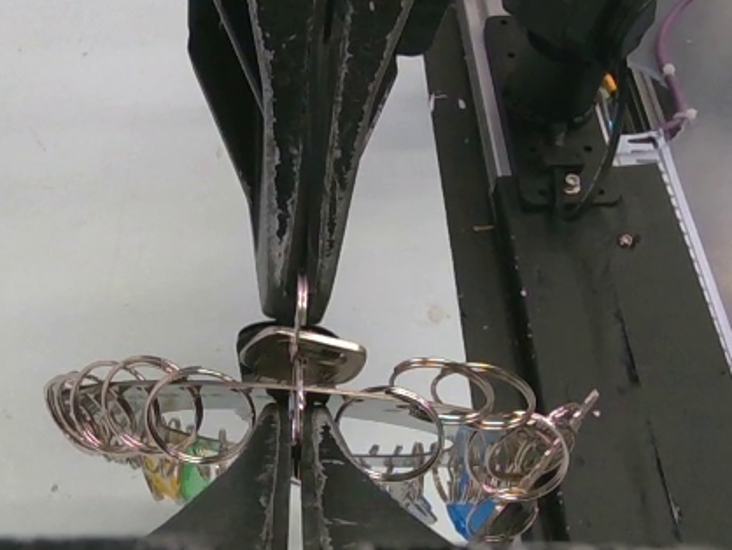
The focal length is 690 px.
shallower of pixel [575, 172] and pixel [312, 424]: Pixel [312, 424].
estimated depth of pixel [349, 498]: 90mm.
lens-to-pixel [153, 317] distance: 439mm.
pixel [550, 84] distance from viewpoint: 507mm.
